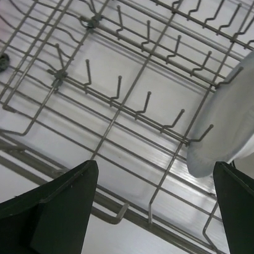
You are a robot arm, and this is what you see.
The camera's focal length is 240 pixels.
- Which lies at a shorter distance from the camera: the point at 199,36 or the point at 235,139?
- It's the point at 235,139.
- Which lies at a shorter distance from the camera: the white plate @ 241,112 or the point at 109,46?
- It's the white plate @ 241,112.
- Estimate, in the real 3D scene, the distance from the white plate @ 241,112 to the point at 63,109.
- roughly 27.6 cm
